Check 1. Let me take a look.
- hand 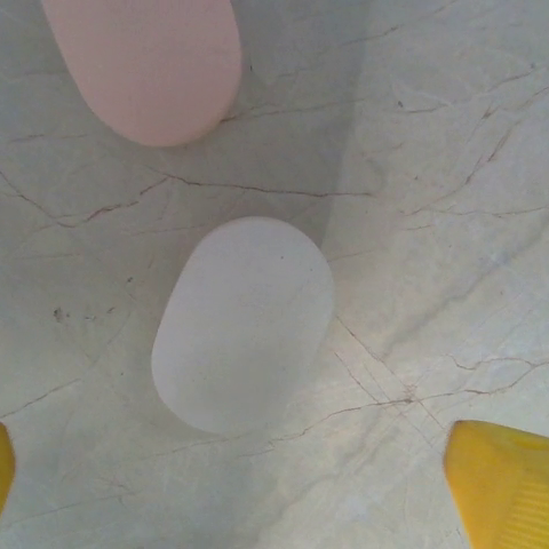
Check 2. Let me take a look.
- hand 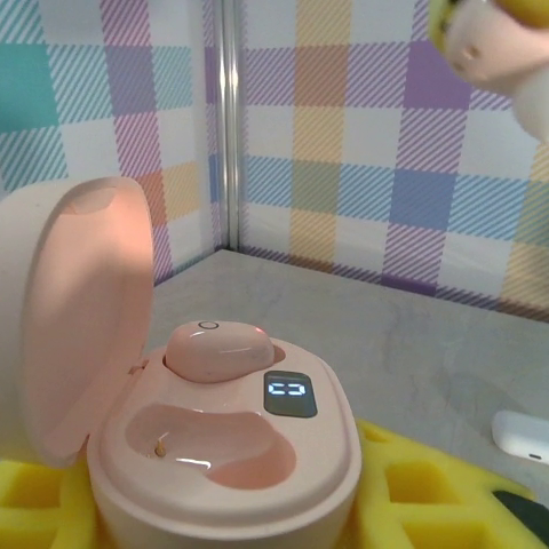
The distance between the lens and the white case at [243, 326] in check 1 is 0.129 metres.
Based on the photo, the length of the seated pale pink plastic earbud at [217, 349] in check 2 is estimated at 0.020 metres.
